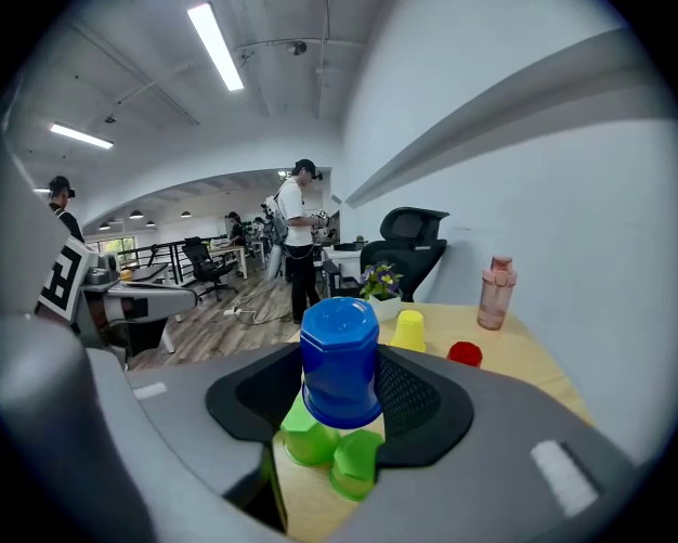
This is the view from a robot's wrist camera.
Prompt: The surface at 225,155 — depth? In m, please. Answer in a sentence.
Response: The distance between the lens and the surface at 225,155 is 2.20m.

Prompt: The surface at 381,349 — depth? In m, please. Answer in a sentence.
Response: The distance between the lens and the surface at 381,349 is 0.09m.

Prompt: The surface at 321,126 — depth? In m, please. Answer in a sentence.
Response: The distance between the lens and the surface at 321,126 is 2.38m.

Prompt: The surface at 389,202 — depth? In m, please. Answer in a sentence.
Response: The distance between the lens and the surface at 389,202 is 1.44m.

Prompt: The surface at 476,313 — depth? In m, please. Answer in a sentence.
Response: The distance between the lens and the surface at 476,313 is 0.39m.

Prompt: The surface at 457,312 — depth? In m, please. Answer in a sentence.
Response: The distance between the lens and the surface at 457,312 is 0.41m.

Prompt: Camera distance of the surface at 225,190? In m, please. Answer in a sentence.
Response: In camera coordinates, the surface at 225,190 has a depth of 3.90m.

